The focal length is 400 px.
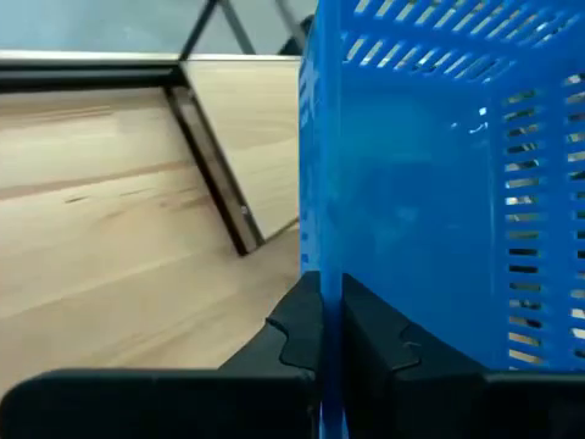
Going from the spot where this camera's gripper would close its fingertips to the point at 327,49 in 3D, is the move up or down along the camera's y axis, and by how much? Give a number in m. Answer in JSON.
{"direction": "up", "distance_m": 0.065}

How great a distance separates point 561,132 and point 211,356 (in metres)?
0.298

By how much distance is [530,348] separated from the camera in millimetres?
170

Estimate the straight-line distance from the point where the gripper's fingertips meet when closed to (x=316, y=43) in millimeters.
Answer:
71

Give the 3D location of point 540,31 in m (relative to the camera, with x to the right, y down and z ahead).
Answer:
(0.099, -0.075, 0.155)

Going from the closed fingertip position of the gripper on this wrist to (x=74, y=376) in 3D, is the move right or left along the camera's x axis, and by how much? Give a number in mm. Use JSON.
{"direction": "left", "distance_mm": 31}

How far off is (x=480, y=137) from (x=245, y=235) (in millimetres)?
253

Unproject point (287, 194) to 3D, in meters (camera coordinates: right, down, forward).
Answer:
(-0.005, -0.024, 0.390)

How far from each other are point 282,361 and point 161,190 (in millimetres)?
342

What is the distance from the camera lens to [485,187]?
18.1 centimetres

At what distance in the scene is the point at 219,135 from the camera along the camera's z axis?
1.241ft

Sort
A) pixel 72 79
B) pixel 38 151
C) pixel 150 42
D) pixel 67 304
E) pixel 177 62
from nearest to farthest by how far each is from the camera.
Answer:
pixel 67 304, pixel 38 151, pixel 72 79, pixel 177 62, pixel 150 42

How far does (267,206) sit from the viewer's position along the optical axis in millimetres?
372

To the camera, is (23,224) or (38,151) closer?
(23,224)

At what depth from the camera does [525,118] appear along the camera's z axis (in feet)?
0.566

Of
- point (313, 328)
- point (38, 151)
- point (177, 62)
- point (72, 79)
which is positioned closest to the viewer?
point (313, 328)

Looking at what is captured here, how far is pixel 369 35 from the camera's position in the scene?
0.502 feet

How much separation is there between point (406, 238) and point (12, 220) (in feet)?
0.972

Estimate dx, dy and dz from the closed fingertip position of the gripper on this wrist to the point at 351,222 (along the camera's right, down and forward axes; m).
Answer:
(0.013, -0.019, 0.053)

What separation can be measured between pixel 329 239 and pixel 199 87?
0.338m

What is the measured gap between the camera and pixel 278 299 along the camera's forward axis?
39.4 cm

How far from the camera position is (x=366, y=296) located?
88mm

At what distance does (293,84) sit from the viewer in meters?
0.461

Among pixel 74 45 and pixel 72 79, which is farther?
pixel 74 45

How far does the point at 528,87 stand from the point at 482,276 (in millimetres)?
86

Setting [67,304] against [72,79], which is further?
[72,79]

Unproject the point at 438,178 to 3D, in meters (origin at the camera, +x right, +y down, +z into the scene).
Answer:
(0.065, -0.018, 0.174)
